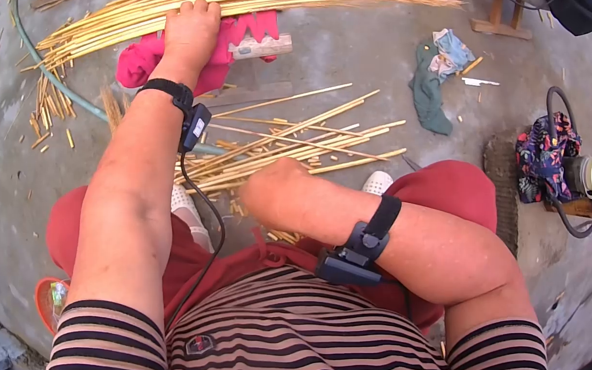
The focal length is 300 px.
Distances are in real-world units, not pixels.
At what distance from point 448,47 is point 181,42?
2.295 ft

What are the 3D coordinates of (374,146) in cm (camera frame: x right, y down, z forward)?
(19.9, -9.2, 72.7)

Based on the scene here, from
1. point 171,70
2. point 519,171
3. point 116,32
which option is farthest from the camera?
point 519,171

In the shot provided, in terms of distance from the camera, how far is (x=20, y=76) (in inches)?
27.44

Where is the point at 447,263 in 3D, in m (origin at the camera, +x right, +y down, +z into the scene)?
(0.146, 0.076, 0.251)

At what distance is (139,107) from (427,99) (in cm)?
67.3

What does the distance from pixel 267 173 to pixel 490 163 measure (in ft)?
2.20

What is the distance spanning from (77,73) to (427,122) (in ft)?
3.46

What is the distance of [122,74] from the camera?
1.296 feet

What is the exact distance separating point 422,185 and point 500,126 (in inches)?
26.10

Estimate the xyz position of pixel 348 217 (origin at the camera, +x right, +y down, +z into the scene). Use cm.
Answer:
(5.0, 3.1, 27.4)

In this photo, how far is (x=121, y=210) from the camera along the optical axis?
8.92 inches

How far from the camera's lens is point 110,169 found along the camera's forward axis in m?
0.24

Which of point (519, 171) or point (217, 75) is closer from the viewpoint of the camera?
point (217, 75)

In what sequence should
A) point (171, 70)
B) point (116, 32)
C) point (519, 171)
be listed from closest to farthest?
point (171, 70)
point (116, 32)
point (519, 171)

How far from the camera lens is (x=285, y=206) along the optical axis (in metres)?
0.29

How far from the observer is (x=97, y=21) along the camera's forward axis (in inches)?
16.66

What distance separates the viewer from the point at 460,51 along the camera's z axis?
26.37 inches

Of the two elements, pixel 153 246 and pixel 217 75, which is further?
pixel 217 75

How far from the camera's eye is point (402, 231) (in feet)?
0.87

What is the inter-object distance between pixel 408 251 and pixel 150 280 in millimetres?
226

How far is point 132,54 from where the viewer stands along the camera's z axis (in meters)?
0.37

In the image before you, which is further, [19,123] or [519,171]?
[19,123]
